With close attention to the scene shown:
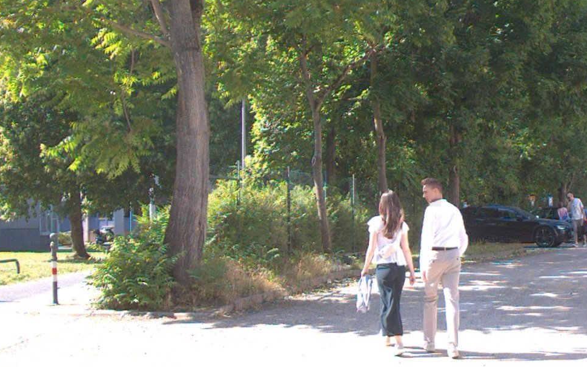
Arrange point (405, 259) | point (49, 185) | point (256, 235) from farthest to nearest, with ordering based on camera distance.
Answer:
point (49, 185)
point (256, 235)
point (405, 259)

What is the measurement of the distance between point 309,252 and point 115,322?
7078mm

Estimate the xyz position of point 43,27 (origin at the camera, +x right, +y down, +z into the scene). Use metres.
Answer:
(-4.00, -2.40, 16.43)

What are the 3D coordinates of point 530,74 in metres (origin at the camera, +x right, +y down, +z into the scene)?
(6.48, -2.86, 26.34)

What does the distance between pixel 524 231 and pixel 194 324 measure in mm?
23788

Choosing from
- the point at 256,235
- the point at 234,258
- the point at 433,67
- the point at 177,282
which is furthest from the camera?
the point at 433,67

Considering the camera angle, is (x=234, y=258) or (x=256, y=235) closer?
(x=234, y=258)

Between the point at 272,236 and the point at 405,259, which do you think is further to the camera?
the point at 272,236

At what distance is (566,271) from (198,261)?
9.36 metres

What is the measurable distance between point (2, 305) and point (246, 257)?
383 cm

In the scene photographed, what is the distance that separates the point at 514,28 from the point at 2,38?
14.6 m

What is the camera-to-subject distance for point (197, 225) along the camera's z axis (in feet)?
47.1

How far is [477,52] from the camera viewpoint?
23.4 meters

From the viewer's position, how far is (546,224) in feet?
113

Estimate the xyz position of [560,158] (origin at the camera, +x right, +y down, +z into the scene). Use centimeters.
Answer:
(1382, -125, 4974)

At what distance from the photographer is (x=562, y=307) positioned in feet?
45.0

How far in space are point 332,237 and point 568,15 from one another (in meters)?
9.79

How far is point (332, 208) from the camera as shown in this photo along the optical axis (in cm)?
2322

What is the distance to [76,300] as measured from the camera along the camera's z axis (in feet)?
52.9

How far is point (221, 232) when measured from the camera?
56.2 feet

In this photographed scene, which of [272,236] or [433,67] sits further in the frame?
[433,67]

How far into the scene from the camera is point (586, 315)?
12.8 m

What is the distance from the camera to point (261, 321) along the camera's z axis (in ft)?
43.2
